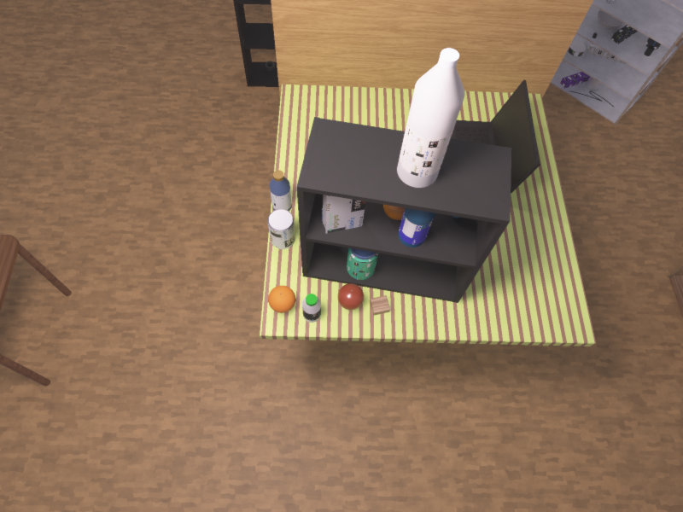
estimated depth of the block located at (379,305):
1.42 m.
relative depth the spot at (274,137) wrt the can located at (282,229):
1.21 m.
estimated depth of the bottle located at (431,121):
0.92 m.
the spot at (322,251) range from camera:
1.50 m.
depth of the spot at (190,395):
2.03 m.
the spot at (309,227) observed depth:
1.29 m.
